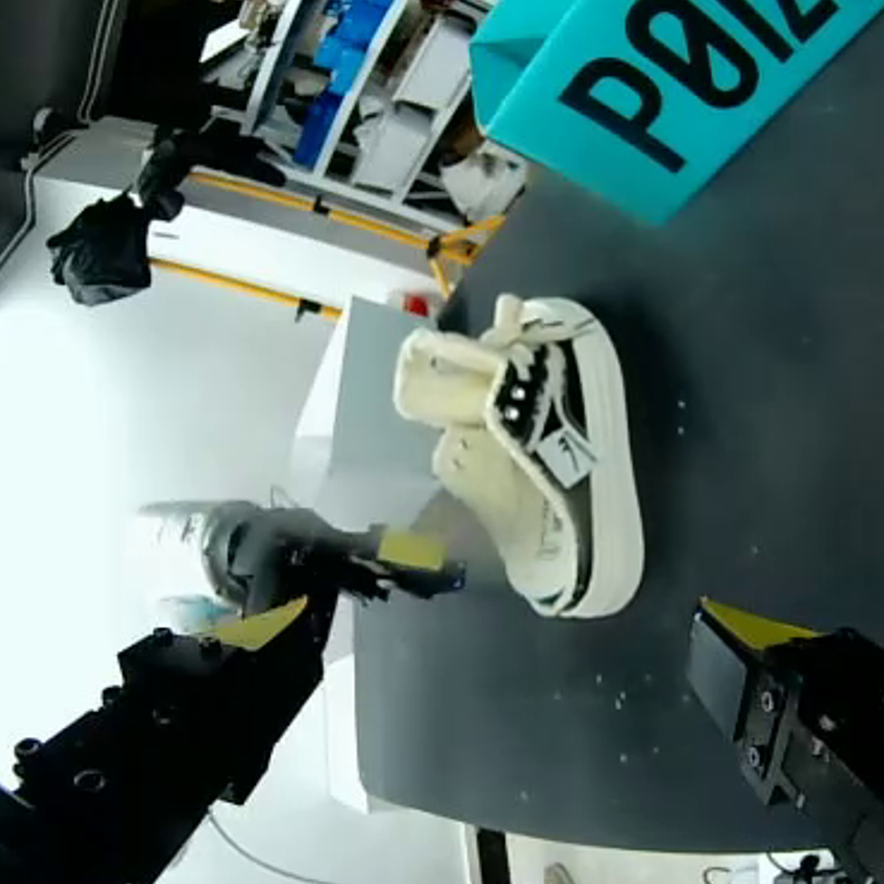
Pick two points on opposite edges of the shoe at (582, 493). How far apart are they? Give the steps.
True size ≈ 18.5 cm
Opposite edges: (480, 338), (638, 578)
Size in the image = √((638 - 480)² + (578 - 338)²) = 287 px
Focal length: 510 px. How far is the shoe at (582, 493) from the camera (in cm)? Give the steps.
Distance from the camera = focal length · true size / size in the image = 510 · 18.5 / 287 = 32.9 cm
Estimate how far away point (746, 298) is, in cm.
27.3
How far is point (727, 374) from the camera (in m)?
0.278
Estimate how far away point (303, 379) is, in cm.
187.1
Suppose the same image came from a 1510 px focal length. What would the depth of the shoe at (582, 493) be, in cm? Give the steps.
Distance from the camera = focal length · true size / size in the image = 1510 · 18.5 / 287 = 97.3 cm
